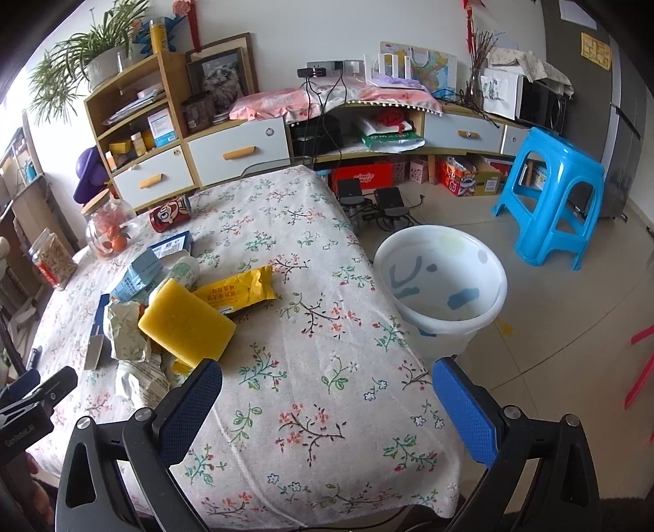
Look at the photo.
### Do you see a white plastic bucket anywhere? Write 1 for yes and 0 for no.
1

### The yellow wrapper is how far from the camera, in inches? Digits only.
11.1

